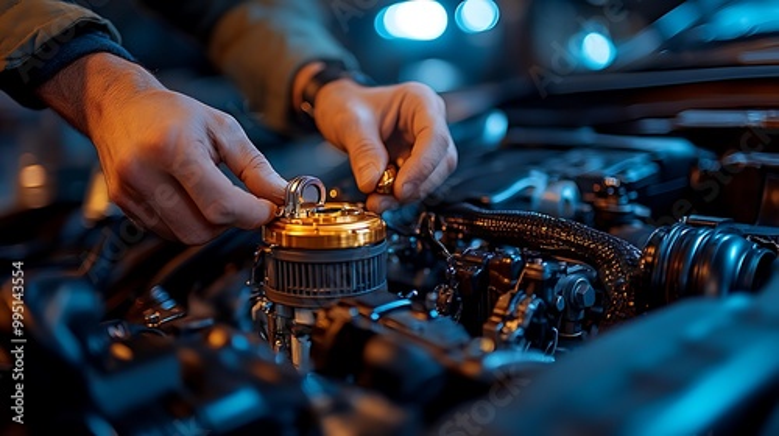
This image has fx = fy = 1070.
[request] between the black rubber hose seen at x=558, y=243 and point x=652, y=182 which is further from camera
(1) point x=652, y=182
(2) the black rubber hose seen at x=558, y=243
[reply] 1
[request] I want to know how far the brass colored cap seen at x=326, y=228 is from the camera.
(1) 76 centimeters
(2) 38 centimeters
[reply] 1
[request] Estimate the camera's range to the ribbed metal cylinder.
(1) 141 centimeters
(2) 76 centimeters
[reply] 2
